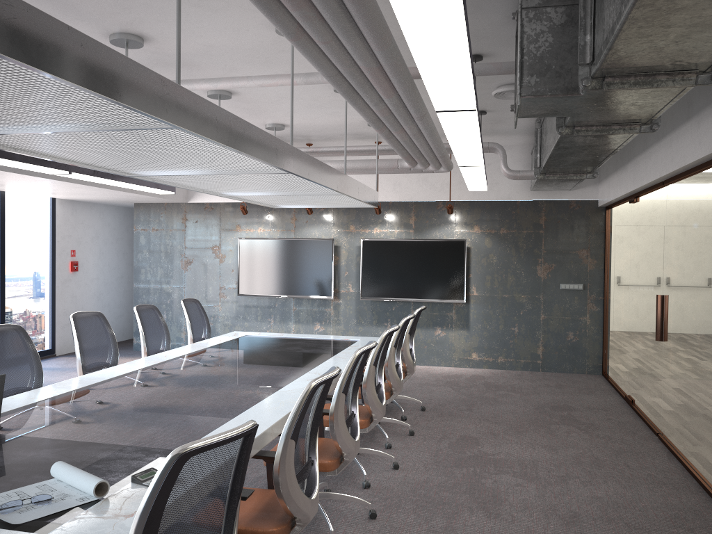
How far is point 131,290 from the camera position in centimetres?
1202

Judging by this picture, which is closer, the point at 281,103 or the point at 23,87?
the point at 23,87

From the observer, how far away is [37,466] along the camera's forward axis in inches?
109

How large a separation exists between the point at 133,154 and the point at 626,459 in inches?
180

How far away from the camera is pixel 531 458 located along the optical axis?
206 inches

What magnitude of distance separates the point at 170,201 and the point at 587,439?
728cm

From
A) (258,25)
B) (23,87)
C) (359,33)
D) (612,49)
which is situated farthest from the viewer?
(258,25)

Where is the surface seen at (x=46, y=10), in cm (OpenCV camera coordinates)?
(-211, -175, 420)

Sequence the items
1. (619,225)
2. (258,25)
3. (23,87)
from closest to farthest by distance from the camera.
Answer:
(23,87)
(258,25)
(619,225)

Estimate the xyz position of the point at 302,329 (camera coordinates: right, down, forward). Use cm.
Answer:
(-86, 101, 994)

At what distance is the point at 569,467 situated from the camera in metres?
5.02

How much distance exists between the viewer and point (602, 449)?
5.49 meters

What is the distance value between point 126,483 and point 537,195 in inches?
304

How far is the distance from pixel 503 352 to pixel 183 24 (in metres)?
6.66

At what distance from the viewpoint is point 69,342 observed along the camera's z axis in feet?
33.9

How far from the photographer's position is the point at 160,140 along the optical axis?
3.32m

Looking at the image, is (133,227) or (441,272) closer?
(441,272)

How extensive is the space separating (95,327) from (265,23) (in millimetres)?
3089

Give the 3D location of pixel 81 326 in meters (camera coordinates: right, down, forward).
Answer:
(-2.42, 0.52, 5.44)

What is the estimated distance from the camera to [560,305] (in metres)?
9.06

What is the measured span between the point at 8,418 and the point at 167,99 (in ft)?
7.05

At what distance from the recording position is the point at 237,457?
2.14 metres

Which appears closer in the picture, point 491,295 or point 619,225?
point 619,225
